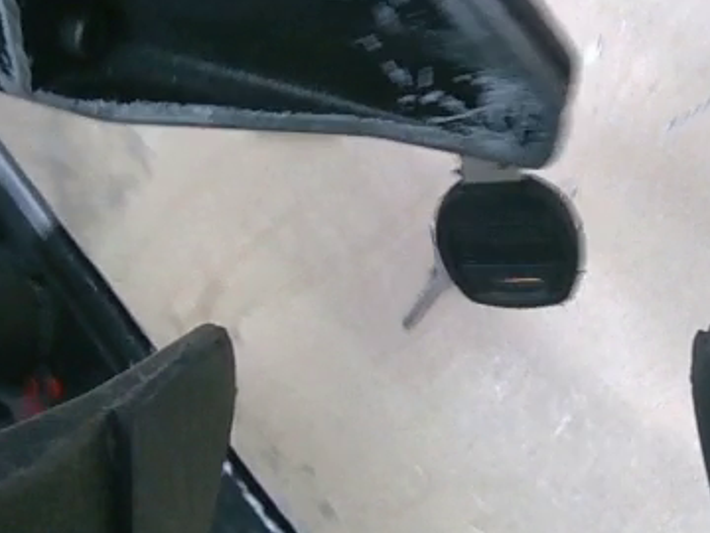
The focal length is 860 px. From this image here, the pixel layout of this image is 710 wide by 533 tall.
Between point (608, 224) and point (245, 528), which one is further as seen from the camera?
point (245, 528)

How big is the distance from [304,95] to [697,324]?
18.7 centimetres

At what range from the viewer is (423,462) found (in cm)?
32.9

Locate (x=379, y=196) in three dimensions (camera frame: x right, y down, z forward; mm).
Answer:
(11, -28, 348)

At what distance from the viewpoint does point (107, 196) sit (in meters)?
0.449

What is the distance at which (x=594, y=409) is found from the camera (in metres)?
0.288

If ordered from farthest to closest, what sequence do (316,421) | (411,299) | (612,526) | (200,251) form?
(200,251), (316,421), (411,299), (612,526)

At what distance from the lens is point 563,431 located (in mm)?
294

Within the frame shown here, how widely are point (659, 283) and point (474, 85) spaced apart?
17.9cm

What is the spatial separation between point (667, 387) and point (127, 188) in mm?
282

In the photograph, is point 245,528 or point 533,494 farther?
point 245,528

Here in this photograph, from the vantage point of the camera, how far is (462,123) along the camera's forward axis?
12.6 cm

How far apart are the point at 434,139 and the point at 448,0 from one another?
22 millimetres

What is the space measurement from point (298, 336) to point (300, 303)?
0.014 metres

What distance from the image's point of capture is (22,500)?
8.4cm

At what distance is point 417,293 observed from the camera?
1.097 feet

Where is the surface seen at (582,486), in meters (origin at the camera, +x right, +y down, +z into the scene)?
(0.079, 0.076, 0.289)

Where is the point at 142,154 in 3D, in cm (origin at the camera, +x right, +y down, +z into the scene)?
(-10.1, -5.4, 43.4)

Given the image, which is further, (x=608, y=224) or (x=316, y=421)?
(x=316, y=421)

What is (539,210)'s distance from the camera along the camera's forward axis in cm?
12.4

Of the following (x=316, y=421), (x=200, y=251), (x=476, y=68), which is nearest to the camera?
(x=476, y=68)

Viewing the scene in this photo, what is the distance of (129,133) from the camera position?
0.442 meters

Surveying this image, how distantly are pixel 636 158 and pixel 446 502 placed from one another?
14.4cm
